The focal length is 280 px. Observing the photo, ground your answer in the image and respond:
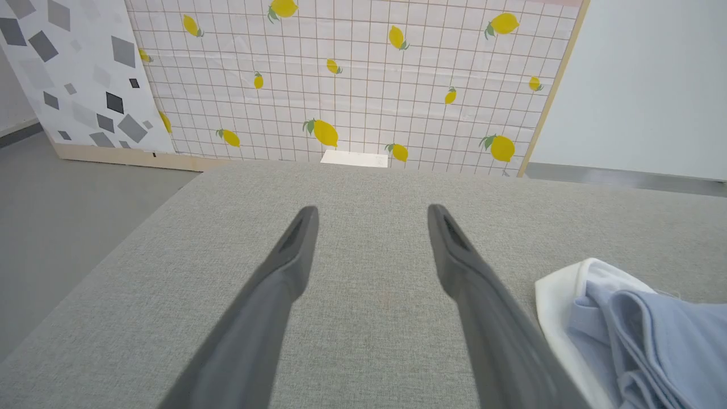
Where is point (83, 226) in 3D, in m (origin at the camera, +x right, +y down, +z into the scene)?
(-0.912, 0.111, 0.862)

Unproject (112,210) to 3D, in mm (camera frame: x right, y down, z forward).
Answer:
(-864, 60, 926)

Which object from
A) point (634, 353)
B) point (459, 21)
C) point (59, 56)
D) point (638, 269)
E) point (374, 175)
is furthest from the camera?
point (59, 56)

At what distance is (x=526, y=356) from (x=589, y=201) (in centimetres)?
43.9

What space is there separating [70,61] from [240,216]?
1105mm

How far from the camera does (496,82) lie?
81.2 cm

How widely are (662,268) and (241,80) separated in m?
1.019

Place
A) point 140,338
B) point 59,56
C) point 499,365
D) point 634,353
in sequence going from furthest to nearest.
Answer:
point 59,56
point 140,338
point 634,353
point 499,365

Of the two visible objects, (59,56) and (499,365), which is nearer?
(499,365)

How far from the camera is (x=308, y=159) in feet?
3.319

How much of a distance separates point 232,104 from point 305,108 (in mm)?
250

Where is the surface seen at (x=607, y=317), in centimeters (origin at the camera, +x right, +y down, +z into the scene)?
(16.7, 8.5, 18.0)

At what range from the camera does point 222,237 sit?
0.302m

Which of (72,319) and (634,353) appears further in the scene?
(72,319)

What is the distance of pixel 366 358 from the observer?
0.650ft

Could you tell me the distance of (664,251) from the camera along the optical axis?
294 millimetres

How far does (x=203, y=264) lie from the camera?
27.0cm

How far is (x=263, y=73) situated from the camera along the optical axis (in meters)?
0.853

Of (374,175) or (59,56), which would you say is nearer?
(374,175)

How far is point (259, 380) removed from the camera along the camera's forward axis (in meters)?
0.061

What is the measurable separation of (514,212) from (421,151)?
2.068 ft

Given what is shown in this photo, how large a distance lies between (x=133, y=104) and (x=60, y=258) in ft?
1.783

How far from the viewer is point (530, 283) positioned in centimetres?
25.2
